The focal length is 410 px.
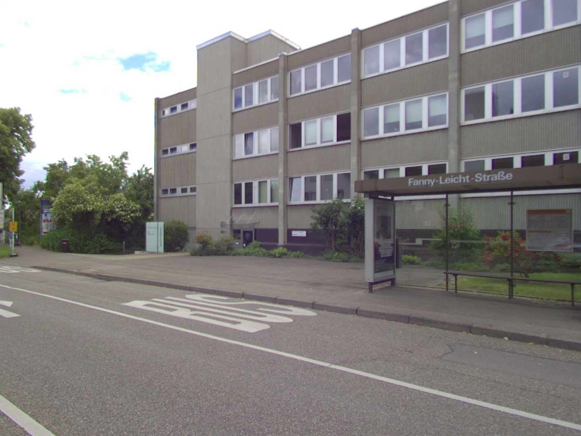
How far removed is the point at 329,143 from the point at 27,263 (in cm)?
1905

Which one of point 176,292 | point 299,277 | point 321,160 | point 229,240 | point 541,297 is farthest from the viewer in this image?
point 229,240

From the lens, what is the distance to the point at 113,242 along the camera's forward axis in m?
30.6

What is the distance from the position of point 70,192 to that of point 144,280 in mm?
17614

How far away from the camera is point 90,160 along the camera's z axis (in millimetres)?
34029

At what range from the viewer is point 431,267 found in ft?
60.2

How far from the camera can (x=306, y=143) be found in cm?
2468

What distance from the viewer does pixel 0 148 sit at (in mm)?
33329

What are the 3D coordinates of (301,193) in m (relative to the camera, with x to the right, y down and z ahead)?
(0.66, -1.55, 26.87)

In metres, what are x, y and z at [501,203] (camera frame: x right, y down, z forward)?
(9.05, -0.62, 18.68)

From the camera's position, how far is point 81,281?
1460 centimetres

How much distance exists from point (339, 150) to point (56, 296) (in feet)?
54.7

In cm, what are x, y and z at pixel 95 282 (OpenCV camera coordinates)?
(-705, 228, 1401)

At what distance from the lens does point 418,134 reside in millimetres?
20809

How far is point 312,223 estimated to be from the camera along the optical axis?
2187 centimetres

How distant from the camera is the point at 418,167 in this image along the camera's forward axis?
20.7 m

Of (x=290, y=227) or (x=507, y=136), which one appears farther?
(x=290, y=227)

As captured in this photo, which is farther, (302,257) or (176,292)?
(302,257)

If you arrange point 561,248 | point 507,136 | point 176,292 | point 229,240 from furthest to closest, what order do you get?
point 229,240, point 507,136, point 176,292, point 561,248

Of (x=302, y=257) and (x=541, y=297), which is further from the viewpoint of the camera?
(x=302, y=257)

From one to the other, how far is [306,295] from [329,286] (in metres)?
1.42

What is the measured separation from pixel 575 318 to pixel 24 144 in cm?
4370

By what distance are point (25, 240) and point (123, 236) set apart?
17690 millimetres
